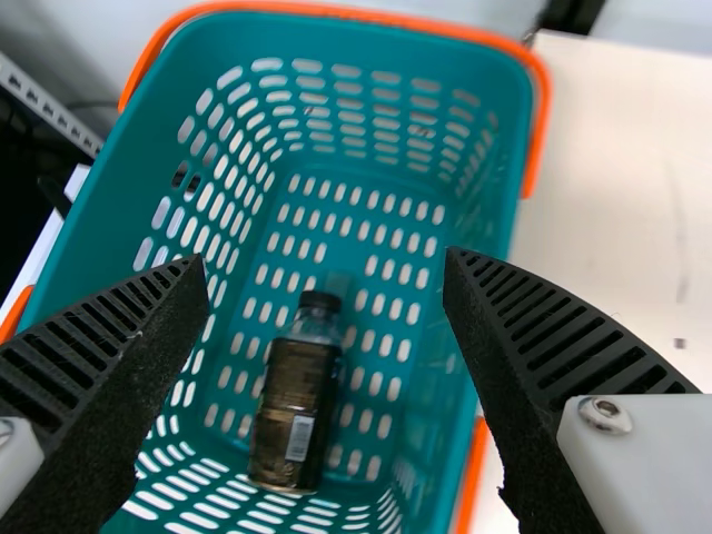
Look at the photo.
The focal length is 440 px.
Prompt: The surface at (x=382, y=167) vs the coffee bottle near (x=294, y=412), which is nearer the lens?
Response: The coffee bottle near (x=294, y=412), it seems.

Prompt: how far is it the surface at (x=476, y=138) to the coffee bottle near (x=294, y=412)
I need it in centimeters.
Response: Somewhere around 26.6 centimetres.

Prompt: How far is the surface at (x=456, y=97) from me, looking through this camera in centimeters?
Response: 33.3 centimetres.

